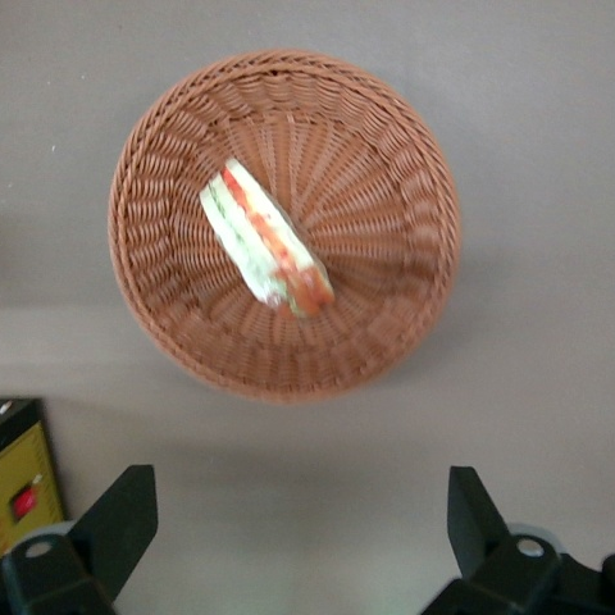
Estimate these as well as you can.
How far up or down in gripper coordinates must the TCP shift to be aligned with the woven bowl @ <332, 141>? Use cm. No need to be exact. 16cm up
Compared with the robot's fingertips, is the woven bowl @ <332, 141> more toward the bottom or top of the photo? Top
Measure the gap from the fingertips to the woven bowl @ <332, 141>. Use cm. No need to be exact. Approx. 34cm
